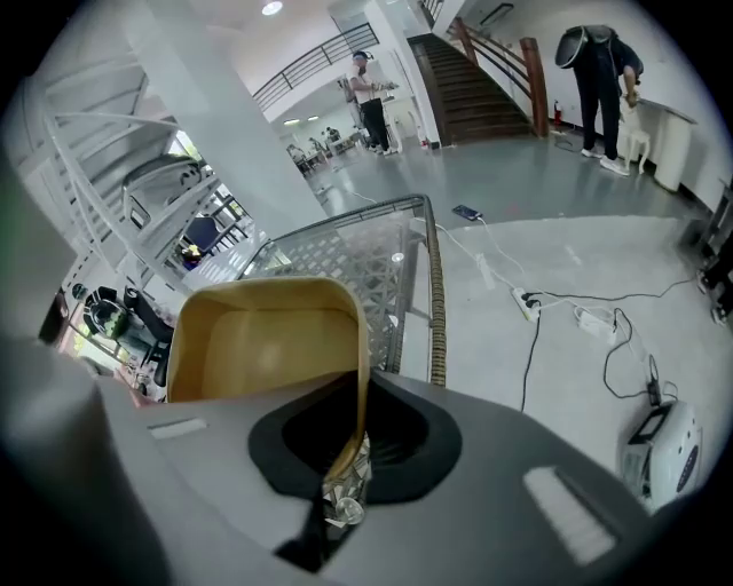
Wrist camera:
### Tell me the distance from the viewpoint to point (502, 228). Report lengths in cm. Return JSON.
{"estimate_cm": 65.6}

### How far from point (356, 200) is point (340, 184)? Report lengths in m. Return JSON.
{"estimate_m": 0.904}

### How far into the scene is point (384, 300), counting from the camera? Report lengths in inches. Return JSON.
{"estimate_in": 9.9}

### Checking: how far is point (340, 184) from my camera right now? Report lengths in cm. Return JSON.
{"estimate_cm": 210.1}

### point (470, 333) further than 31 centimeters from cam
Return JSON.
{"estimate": true}

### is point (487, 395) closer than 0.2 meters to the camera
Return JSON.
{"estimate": false}

